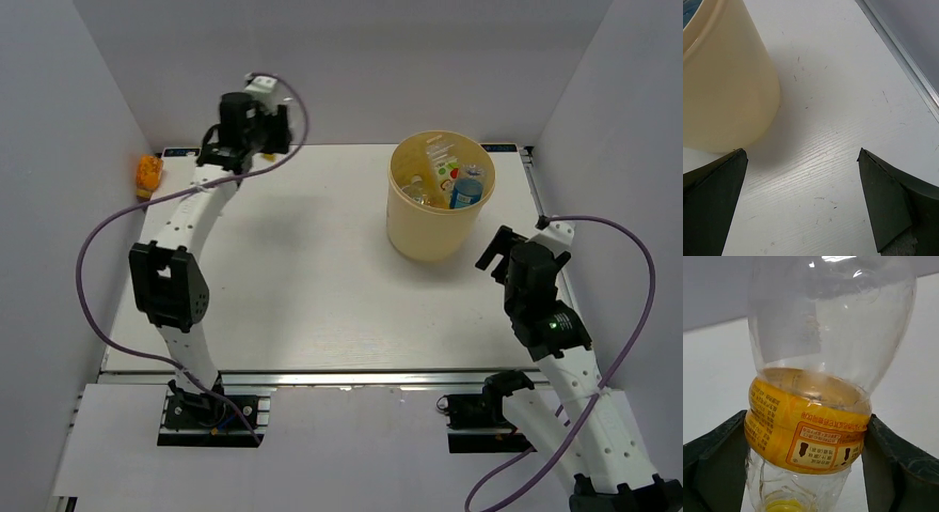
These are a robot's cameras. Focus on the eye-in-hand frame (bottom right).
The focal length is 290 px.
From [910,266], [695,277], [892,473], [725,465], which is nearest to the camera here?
[892,473]

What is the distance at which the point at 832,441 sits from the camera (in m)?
0.11

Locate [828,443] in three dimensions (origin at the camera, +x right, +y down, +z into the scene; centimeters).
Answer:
(0.7, 2.3, 11.1)

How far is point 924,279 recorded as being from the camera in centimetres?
51.0

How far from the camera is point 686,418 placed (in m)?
0.41

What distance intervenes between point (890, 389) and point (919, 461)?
37.0cm

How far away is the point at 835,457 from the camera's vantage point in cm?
11.4

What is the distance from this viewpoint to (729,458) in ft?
0.35

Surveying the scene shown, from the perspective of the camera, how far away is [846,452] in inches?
4.61

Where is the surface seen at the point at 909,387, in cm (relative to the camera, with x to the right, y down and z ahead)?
(15.2, 0.5, 44.2)

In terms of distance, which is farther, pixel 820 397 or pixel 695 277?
pixel 695 277

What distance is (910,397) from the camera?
437 mm

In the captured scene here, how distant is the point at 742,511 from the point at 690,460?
0.33 m

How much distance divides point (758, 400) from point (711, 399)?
1.077ft

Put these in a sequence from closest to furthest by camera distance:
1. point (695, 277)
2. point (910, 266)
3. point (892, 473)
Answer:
point (892, 473), point (695, 277), point (910, 266)

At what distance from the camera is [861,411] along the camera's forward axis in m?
0.12

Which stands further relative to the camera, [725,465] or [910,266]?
[910,266]

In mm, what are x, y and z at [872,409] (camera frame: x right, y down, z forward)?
(92, 38, 428)

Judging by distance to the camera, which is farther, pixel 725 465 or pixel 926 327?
pixel 926 327

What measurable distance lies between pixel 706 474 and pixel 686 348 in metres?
0.40

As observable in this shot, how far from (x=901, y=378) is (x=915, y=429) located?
3.16 inches

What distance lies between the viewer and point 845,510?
1.253 feet

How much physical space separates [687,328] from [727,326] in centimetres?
6.0
